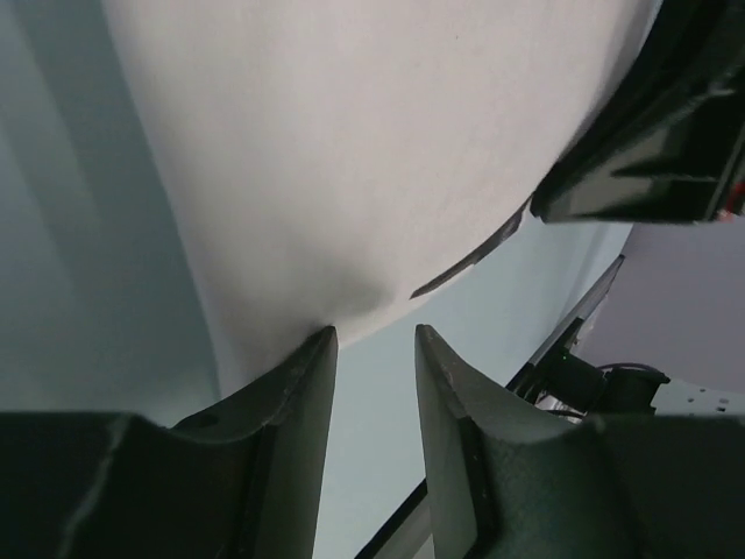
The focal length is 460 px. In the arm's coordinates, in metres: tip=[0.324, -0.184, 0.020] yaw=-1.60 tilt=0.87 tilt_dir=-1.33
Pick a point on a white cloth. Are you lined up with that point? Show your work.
White cloth: at (345, 144)
Where the gripper would land, going straight down: (348, 323)
Gap right in the picture ≈ -0.004 m
Gap up in the picture ≈ 0.066 m
Picture right, in the arm's axes = (cos(yaw), sin(yaw)) = (cos(-1.60), sin(-1.60)) = (-0.029, -1.000)
Picture up, in the arm's axes = (-sin(yaw), cos(yaw)) = (1.000, -0.029)
Move = gap right × picture right + gap up × picture up = -0.004 × (-0.029, -1.000) + 0.066 × (1.000, -0.029) = (0.066, 0.002) m
New position = tip + move = (0.324, -0.184) + (0.066, 0.002) = (0.390, -0.182) m
Length of the move = √(0.066² + 0.002²) = 0.066 m
Lined up (within 0.02 m)? 0.066 ≥ 0.02, so no
